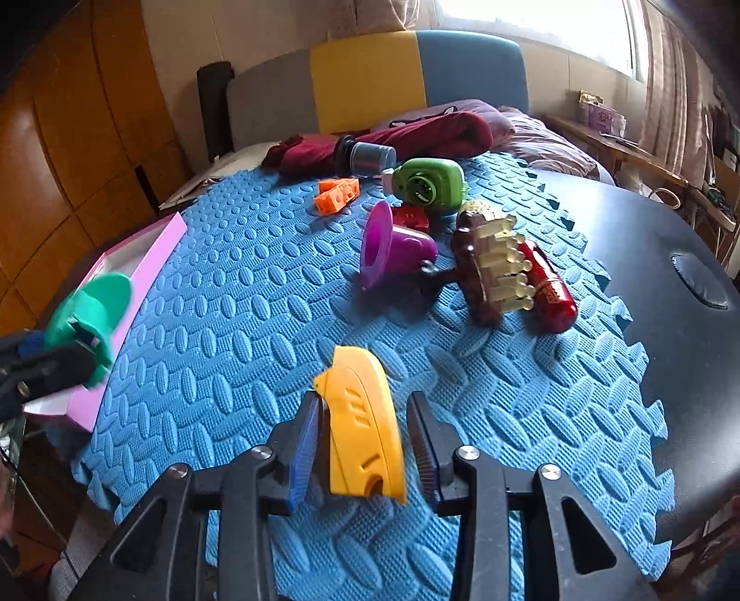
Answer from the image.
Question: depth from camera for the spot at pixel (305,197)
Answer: Depth: 0.314 m.

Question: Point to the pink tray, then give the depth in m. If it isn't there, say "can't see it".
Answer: (134,259), 0.314 m

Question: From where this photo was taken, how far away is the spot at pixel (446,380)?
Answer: Around 0.141 m.

